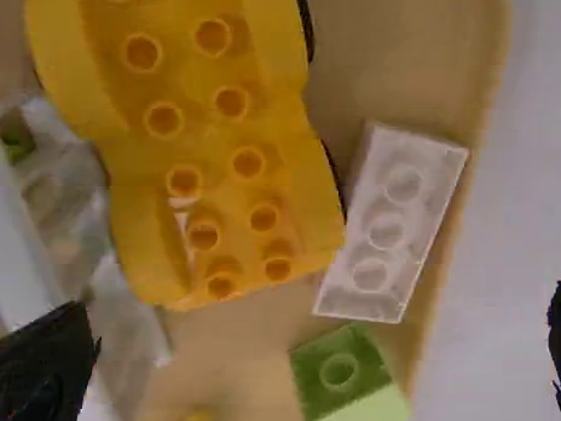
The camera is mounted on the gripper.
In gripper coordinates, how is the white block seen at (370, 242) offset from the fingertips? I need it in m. Right 0.02 m, then down 0.02 m, then forward 0.05 m.
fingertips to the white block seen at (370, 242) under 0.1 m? Yes.
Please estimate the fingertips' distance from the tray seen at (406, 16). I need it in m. 0.09 m.
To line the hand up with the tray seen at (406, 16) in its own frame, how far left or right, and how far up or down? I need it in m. Right 0.03 m, then up 0.05 m.
